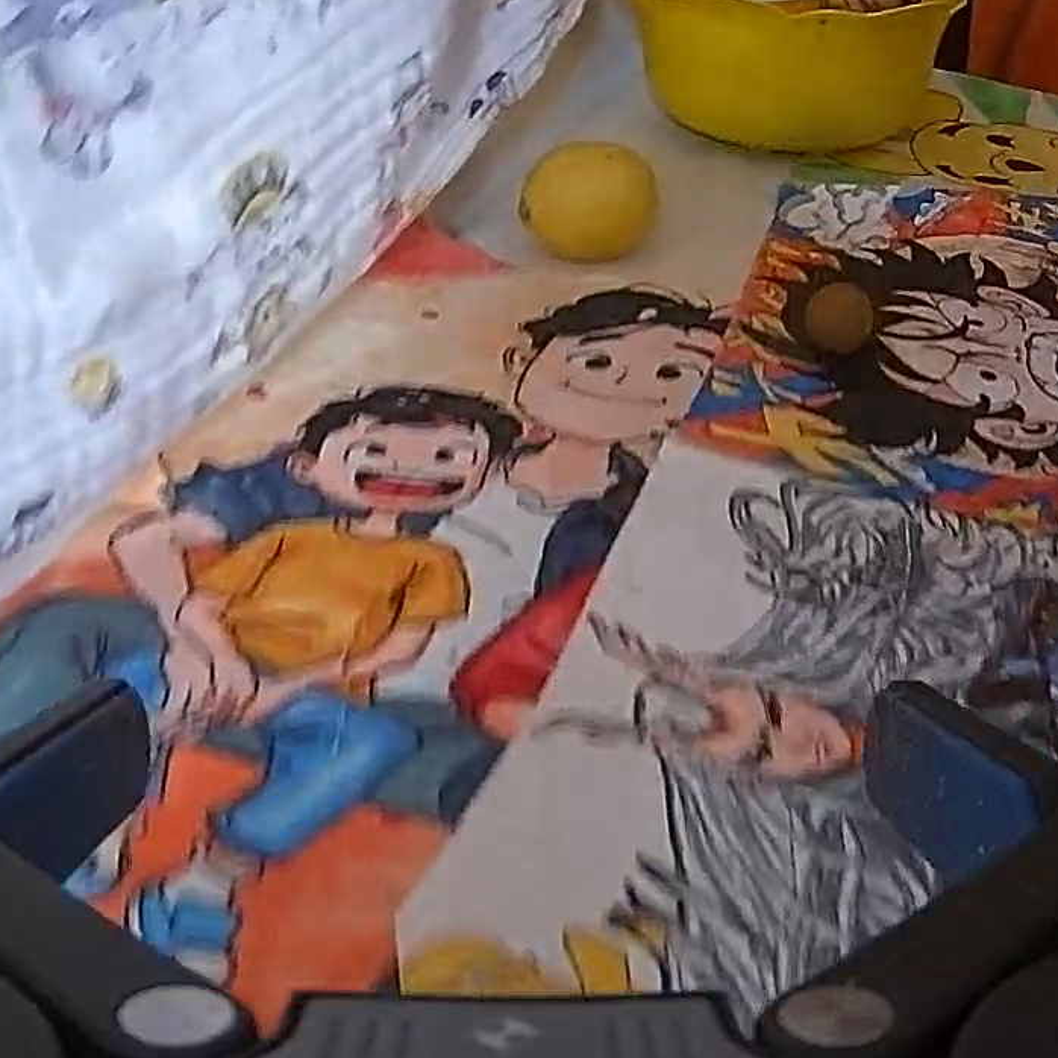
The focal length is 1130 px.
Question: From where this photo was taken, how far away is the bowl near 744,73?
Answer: 57.9 centimetres

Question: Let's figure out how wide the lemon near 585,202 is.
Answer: 6.1 centimetres

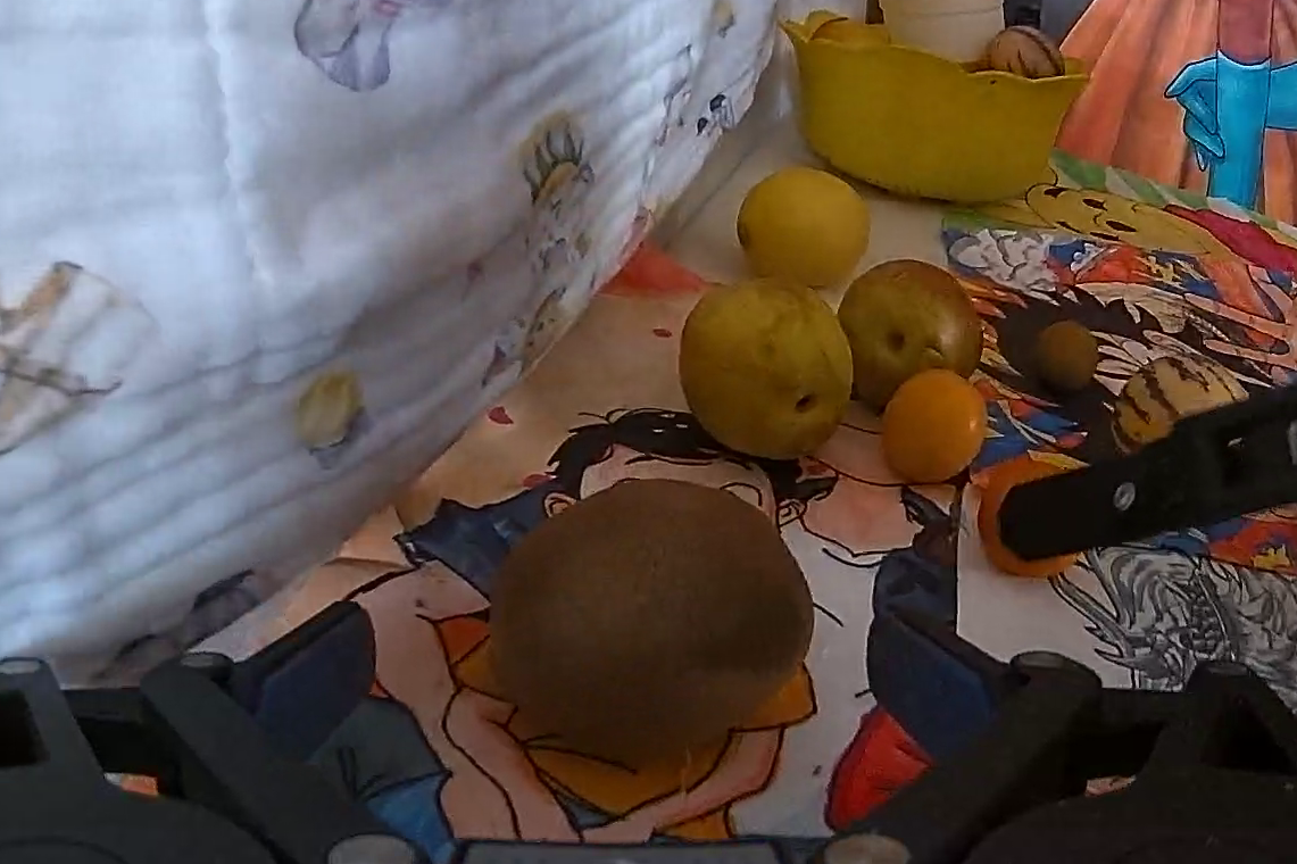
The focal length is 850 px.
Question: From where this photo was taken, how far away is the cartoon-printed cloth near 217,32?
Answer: 8.8 centimetres

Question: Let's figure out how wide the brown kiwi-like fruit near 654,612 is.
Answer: 6.1 centimetres

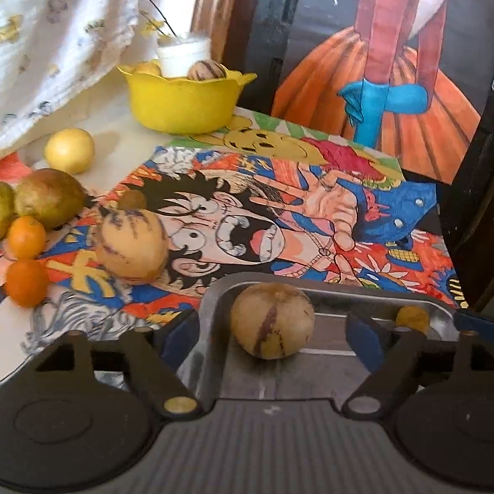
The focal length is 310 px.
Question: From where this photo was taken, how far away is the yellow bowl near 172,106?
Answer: 39.2 centimetres

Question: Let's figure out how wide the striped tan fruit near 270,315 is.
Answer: 4.8 centimetres

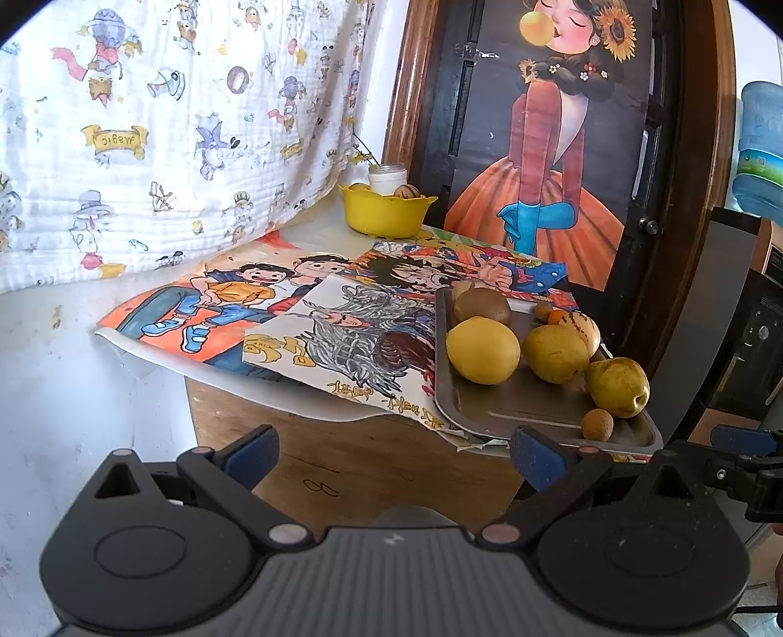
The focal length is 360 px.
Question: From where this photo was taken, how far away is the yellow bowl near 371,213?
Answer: 70.6 centimetres

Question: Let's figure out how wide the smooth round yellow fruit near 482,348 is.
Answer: 6.0 centimetres

